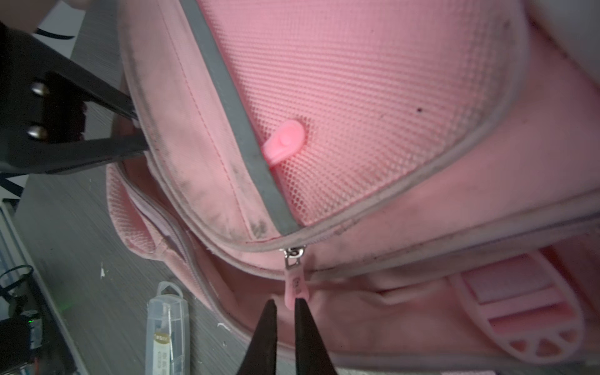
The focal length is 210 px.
Input: For the grey strip at pixel (257,167), the stationary target, which direction must the bag at pixel (373,155) be moved horizontally in the image?
Output: left
Input: Looking at the photo, should the gripper move up or down to decrease its distance from the bag at pixel (373,155)?
Output: up
